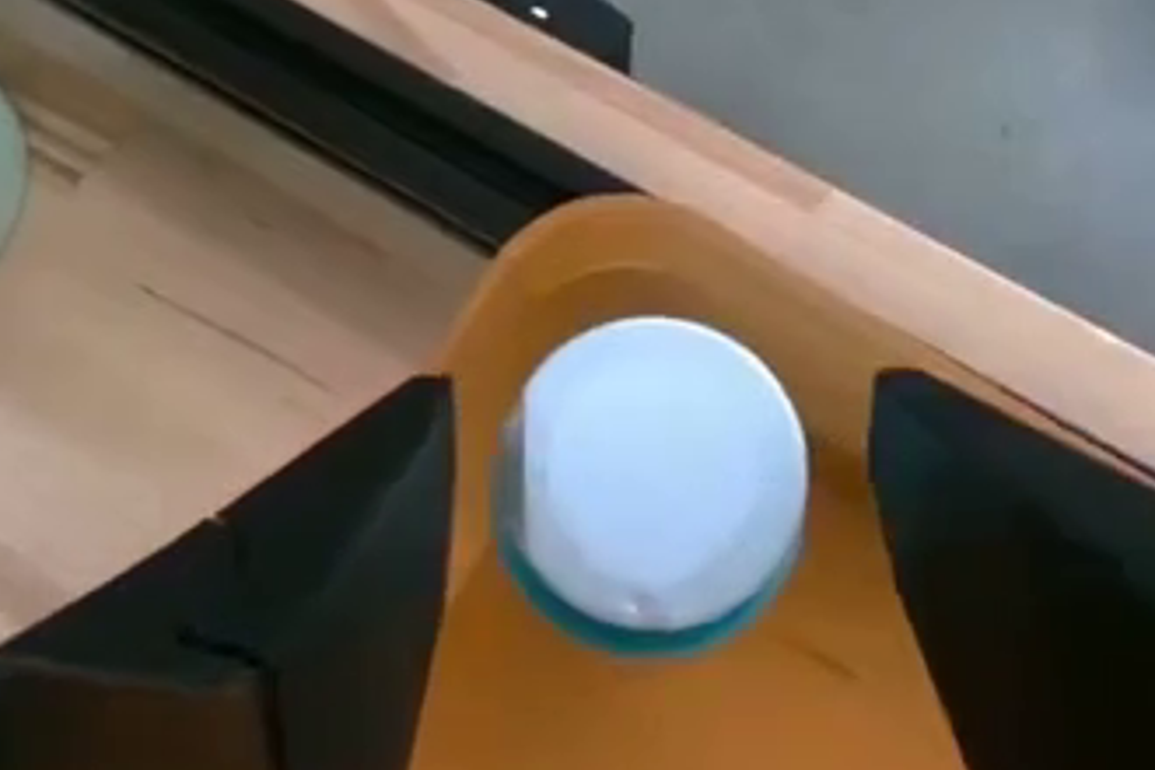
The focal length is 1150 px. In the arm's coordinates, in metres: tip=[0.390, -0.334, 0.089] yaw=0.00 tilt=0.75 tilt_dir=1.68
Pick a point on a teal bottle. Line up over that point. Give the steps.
Teal bottle: at (649, 484)
Spot straight below the gripper: (687, 411)
Gap right in the image ≈ -0.003 m
Gap up in the image ≈ -0.009 m
Image right, in the arm's axes = (cos(yaw), sin(yaw)) = (cos(0.00), sin(0.00)) = (1.000, 0.000)
Image up, in the arm's axes = (-sin(yaw), cos(yaw)) = (0.000, 1.000)
Move = gap right × image right + gap up × image up = -0.003 × (1.000, 0.000) + (-0.009) × (0.000, 1.000) = (-0.003, -0.009) m
Target = tip + move = (0.390, -0.334) + (-0.003, -0.009) = (0.387, -0.343) m
Distance to move = √((-0.003)² + (-0.009)²) = 0.009 m
Lined up already (within 0.02 m)? 0.009 < 0.02, so yes
